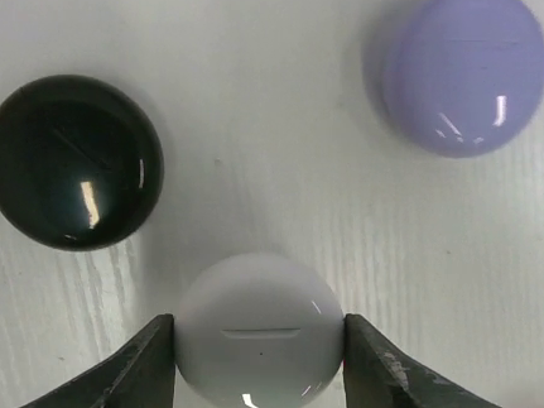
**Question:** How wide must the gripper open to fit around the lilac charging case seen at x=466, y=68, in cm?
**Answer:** 4.8 centimeters wide.

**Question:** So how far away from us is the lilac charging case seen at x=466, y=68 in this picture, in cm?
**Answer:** The lilac charging case seen at x=466, y=68 sits about 14.0 centimeters away.

